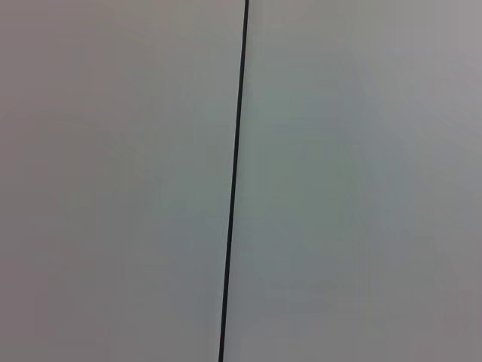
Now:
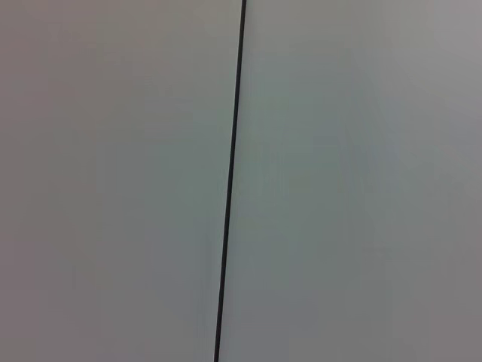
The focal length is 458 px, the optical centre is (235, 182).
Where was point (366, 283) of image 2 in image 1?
[363, 345]
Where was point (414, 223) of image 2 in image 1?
[408, 284]
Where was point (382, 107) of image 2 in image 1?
[372, 172]
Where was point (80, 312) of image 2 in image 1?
out of view
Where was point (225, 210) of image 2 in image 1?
[225, 271]
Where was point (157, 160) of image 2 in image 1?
[160, 223]
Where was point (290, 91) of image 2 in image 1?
[285, 157]
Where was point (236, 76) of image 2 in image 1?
[235, 143]
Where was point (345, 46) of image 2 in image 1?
[336, 115]
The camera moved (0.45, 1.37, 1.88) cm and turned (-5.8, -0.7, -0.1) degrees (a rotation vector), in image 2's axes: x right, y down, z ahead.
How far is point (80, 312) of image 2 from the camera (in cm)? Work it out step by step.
In image 1: out of view, so can't triangulate
Depth by eye ≈ 34.7 cm
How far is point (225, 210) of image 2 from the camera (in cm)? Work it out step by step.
In image 1: (225, 271)
Lens distortion: small
With the camera's turn undone = (225, 271) rotated by (5.8, 0.7, 0.1) degrees = (231, 224)
Parallax in y = 224 - 210 = 14 px
Pixels from centre = 224 - 182 = 42 px
Depth = (focal length * move down - pixels from centre * move ahead) / parallax = (458 * 1.37 - 42 * 1.88) / 14 = (627.46 - 78.96) / 14 = 548.5 / 14 = 39.2 cm
